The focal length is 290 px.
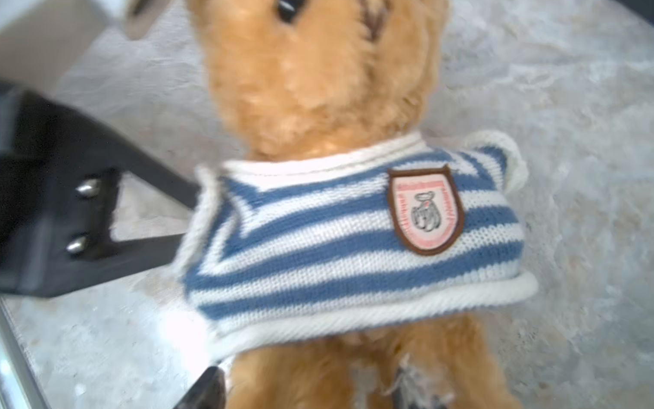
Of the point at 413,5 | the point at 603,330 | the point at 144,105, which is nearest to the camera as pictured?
the point at 413,5

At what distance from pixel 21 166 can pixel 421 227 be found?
14.0 centimetres

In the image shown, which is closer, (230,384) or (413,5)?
(230,384)

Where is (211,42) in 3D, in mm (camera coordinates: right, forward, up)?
(-55, 134, 71)

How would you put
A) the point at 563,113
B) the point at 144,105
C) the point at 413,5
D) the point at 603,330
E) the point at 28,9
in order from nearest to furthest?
the point at 28,9 → the point at 413,5 → the point at 603,330 → the point at 563,113 → the point at 144,105

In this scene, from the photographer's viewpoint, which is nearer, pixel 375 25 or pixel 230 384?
pixel 230 384

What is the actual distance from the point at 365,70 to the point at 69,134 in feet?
0.369

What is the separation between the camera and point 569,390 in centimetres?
18.7

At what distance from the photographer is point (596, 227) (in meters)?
0.218

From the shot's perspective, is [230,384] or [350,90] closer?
[230,384]

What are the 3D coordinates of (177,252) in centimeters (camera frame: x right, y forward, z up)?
(-6.7, 12.4, -2.0)

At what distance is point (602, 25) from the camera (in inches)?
10.61

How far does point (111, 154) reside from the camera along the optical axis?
106mm

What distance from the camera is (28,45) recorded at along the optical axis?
0.099m

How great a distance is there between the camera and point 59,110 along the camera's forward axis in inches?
3.73

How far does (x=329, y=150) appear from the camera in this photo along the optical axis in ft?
0.424

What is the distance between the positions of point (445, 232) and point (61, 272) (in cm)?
14.1

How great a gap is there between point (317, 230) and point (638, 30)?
1.077 ft

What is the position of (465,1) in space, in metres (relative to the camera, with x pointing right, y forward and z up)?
(0.127, 0.289, 0.175)

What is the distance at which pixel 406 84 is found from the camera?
129 millimetres

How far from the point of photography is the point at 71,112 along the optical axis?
97mm

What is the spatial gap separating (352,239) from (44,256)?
0.110 m

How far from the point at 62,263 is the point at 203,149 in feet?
0.578
